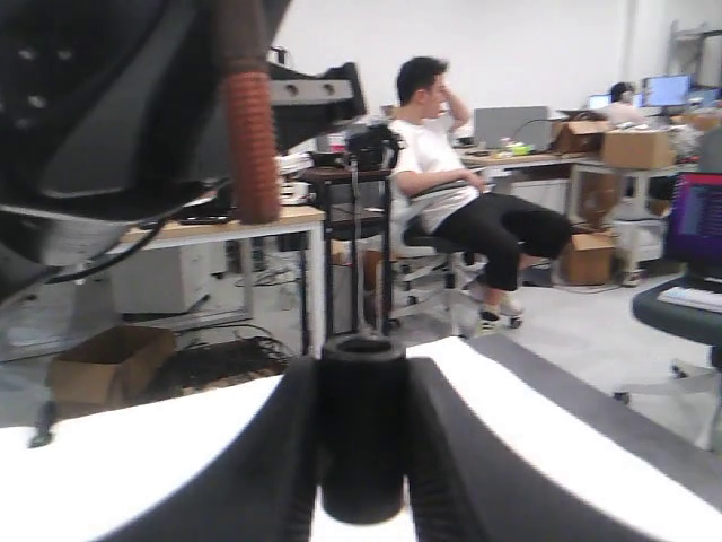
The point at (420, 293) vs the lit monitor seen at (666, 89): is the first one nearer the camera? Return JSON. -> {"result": true}
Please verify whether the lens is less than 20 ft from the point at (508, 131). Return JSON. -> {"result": true}
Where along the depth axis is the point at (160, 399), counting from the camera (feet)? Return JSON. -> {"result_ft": 6.1}
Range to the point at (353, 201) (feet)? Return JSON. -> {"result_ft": 6.9}
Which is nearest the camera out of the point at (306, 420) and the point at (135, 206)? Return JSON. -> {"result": "point at (306, 420)"}
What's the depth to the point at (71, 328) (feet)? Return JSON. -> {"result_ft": 8.9}
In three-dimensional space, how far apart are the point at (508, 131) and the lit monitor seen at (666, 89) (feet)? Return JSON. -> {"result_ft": 9.2}
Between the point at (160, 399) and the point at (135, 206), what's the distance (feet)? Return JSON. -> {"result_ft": 6.2}
